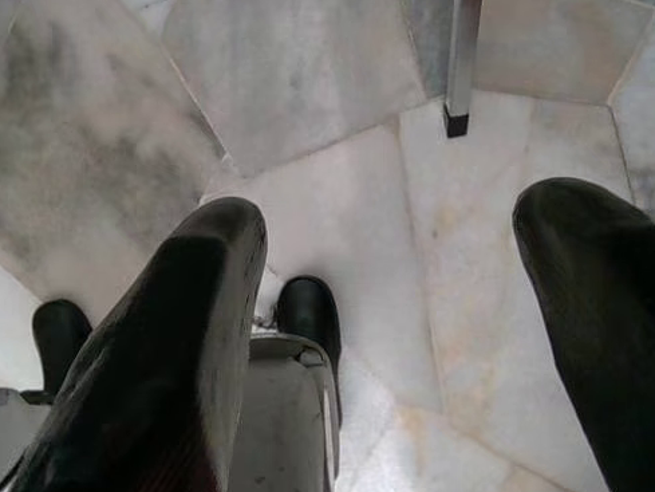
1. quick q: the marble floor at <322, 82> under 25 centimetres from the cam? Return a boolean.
false
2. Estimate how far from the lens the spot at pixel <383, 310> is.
That's 60.3 centimetres.
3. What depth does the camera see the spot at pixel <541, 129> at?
It's 58.4 centimetres away.
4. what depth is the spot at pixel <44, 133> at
Depth: 59.3 centimetres.
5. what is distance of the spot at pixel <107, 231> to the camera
Looks like 60.1 centimetres.
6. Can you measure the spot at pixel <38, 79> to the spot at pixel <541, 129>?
Around 56.1 centimetres.
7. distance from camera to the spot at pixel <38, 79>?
It's roughly 58.8 centimetres from the lens.
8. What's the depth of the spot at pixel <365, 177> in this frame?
58.9 centimetres.
